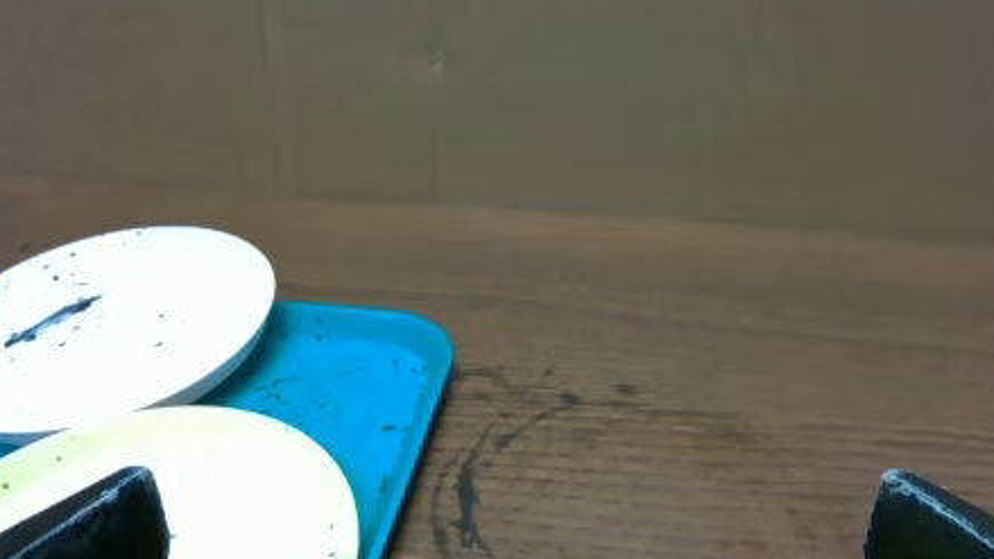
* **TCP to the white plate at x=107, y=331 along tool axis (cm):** 29.6
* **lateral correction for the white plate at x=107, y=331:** left
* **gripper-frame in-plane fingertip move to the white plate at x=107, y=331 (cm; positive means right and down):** (-24.1, 15.8)
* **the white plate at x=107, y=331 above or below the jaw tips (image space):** above
